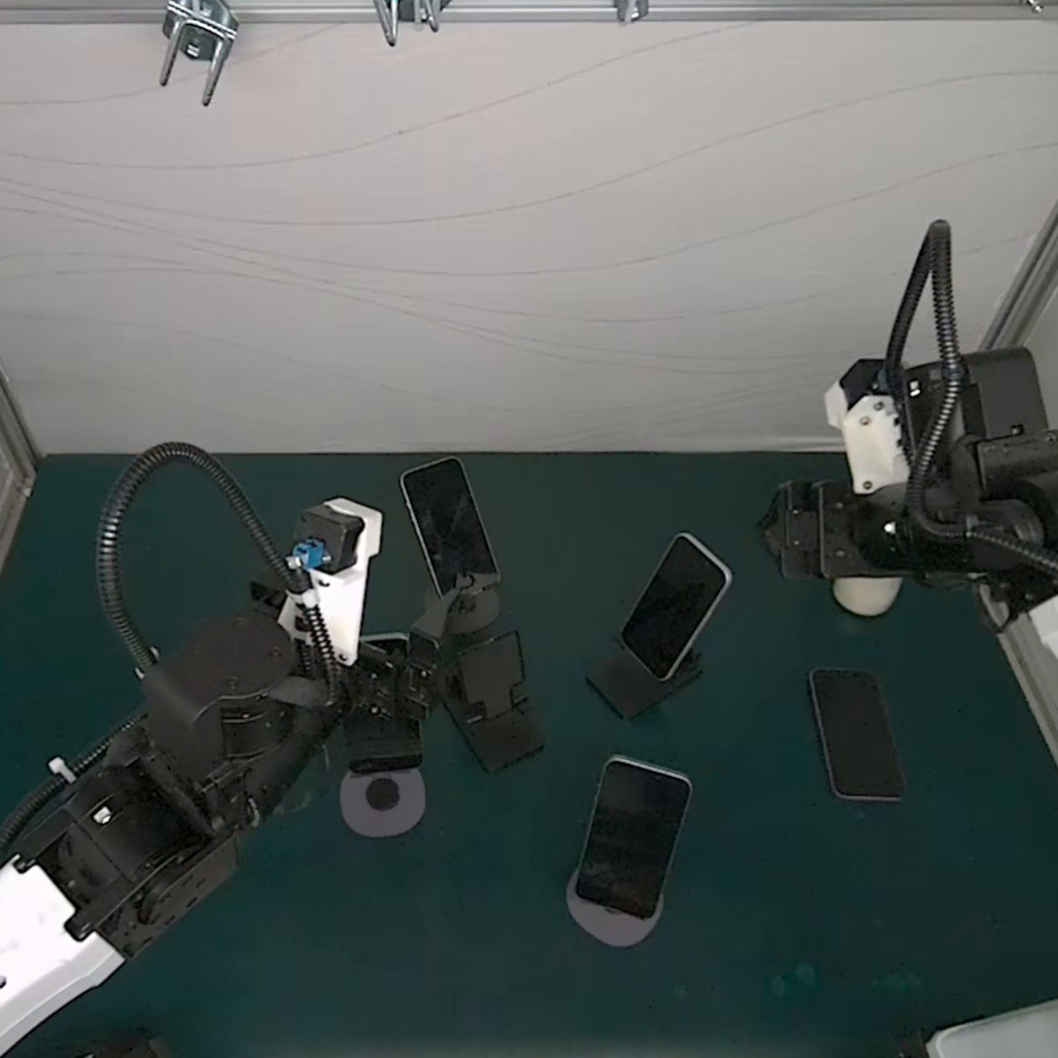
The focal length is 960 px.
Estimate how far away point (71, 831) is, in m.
0.481
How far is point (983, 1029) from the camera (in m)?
0.620
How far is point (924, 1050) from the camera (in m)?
0.669
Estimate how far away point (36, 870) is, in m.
0.469
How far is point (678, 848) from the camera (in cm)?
78.4
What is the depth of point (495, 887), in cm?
90.3
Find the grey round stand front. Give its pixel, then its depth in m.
(623, 929), 0.854 m
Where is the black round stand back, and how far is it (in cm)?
(467, 616), 109.2 cm
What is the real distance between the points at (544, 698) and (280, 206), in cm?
57.7
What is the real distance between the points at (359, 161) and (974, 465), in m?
0.663
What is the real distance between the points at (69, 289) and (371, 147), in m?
0.385
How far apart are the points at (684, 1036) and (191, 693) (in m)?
0.594
